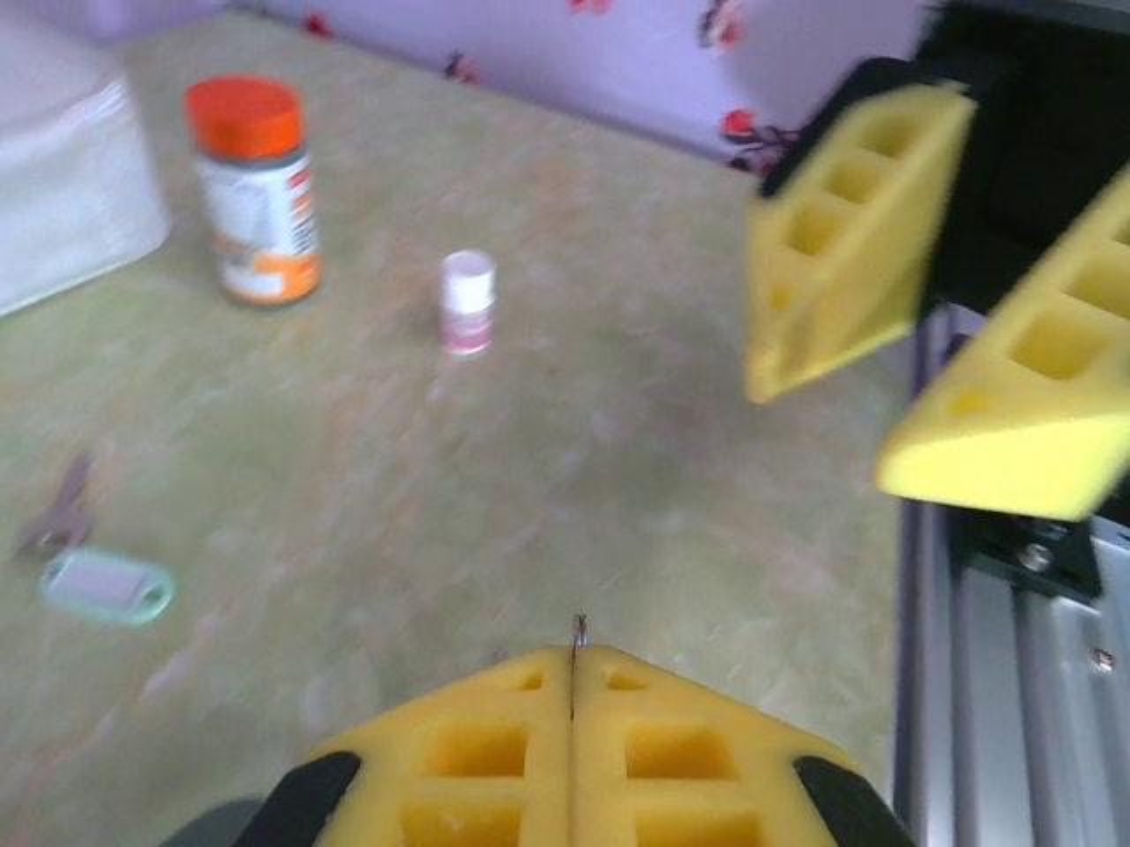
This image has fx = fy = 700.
Prompt: Find the true width of the pale green tag. A rough figure will do.
Response: 25 mm

Prompt: How far into the scene is the silvery key, counting from the camera? A rough figure will do.
Response: 281 mm

Prompt: Can u tell how long the pale green tag is
A rough figure will do.
Response: 50 mm

